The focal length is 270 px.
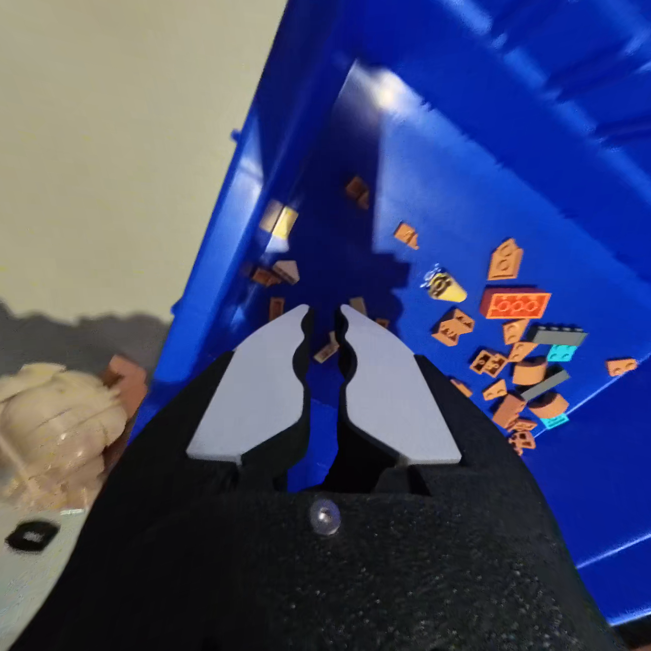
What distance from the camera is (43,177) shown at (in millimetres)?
139

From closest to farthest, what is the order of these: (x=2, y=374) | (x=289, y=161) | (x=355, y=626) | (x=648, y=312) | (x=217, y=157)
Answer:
1. (x=355, y=626)
2. (x=289, y=161)
3. (x=217, y=157)
4. (x=648, y=312)
5. (x=2, y=374)

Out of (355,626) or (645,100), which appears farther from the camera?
(645,100)

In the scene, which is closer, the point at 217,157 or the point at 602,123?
the point at 602,123

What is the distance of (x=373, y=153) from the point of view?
13.3cm

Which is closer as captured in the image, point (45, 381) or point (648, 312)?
point (45, 381)

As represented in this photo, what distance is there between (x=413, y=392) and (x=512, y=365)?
6.11 inches

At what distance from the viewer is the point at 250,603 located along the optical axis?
0.132 ft

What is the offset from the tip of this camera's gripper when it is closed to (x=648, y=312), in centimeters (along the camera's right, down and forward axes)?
(20.8, 0.0, 3.1)

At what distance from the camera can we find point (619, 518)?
0.171 meters

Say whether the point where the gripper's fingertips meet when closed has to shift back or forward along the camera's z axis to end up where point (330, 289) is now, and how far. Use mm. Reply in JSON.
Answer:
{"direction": "forward", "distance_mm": 22}

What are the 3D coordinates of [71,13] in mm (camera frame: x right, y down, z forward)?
(-104, -127, 111)

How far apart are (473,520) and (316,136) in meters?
0.150

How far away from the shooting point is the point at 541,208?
0.146m

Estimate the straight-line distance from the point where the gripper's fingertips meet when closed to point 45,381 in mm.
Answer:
156

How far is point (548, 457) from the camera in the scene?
216mm

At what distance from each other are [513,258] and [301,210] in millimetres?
123

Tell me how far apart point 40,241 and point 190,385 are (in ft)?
0.507

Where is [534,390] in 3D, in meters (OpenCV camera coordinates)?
(0.149, 0.046, 0.195)

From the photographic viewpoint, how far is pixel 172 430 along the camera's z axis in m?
0.068

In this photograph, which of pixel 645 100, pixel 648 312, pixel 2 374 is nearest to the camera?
pixel 645 100

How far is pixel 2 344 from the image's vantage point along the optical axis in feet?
0.610

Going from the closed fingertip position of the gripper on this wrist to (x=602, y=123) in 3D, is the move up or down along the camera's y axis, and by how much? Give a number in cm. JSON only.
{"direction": "up", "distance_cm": 5.4}

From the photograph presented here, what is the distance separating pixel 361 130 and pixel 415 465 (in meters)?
0.141

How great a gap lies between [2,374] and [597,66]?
0.345 meters

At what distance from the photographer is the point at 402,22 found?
90 millimetres

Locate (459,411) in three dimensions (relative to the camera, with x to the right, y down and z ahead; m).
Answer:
(0.037, 0.024, 0.076)
